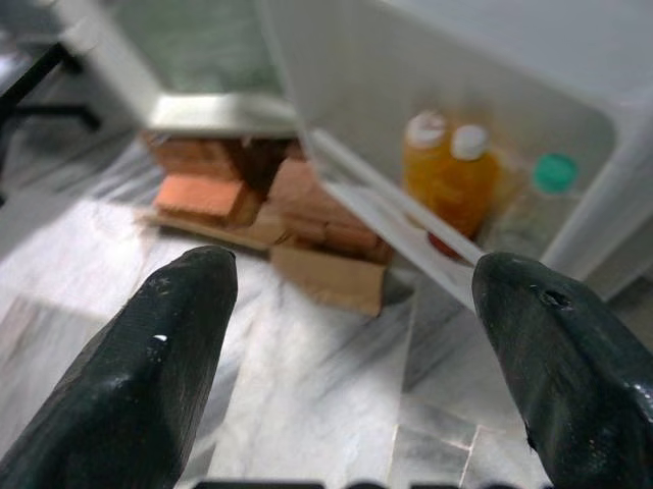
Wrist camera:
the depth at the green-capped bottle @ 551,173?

32.4cm

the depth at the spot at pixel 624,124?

22.9cm

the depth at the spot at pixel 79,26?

62.5cm

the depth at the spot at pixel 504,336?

8.7cm

